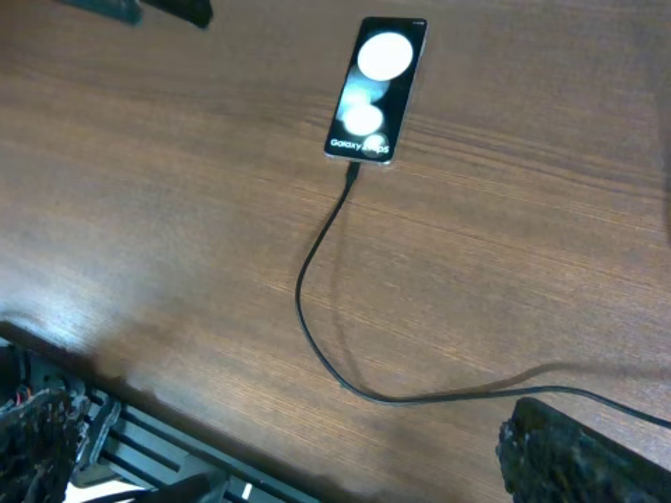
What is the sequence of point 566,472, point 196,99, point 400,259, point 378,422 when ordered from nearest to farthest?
point 566,472 < point 378,422 < point 400,259 < point 196,99

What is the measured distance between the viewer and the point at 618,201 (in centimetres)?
40.3

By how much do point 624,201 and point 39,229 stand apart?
2.012 ft

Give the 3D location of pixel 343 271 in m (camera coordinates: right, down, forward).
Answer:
(0.006, 0.019, 0.434)

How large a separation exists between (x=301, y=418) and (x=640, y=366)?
0.28 m

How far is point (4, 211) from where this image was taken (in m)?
0.54

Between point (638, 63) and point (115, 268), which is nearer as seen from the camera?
point (638, 63)

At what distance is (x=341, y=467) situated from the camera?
39.0 cm

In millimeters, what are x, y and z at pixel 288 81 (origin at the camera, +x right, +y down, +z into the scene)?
(-53, -190, 503)

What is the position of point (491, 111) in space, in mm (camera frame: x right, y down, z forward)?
(148, -134, 447)

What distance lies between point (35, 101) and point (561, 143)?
63.8 cm

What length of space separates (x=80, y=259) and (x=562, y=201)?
500 mm

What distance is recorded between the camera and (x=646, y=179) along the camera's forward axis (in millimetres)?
404

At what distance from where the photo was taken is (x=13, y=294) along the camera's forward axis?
50.3 centimetres

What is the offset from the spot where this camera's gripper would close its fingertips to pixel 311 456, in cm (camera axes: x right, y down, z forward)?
(-1.3, 14.5, 30.2)

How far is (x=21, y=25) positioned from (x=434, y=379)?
74.1cm

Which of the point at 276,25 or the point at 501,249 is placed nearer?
the point at 501,249

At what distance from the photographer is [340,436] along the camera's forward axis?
397 mm

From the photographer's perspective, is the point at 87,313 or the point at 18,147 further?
the point at 18,147

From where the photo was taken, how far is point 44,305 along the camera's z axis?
0.49 meters

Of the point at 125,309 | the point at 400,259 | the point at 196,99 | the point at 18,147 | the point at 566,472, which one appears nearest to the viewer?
the point at 566,472

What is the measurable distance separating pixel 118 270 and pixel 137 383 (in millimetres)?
126

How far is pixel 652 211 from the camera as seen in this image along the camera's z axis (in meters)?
0.40

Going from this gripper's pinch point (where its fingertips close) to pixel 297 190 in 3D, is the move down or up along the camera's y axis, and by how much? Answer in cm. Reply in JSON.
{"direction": "up", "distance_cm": 9.7}

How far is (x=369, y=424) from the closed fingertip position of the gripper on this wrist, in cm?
32.4

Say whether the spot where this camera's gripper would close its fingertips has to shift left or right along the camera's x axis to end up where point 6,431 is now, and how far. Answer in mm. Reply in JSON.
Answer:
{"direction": "left", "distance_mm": 45}

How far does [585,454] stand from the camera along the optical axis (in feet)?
0.24
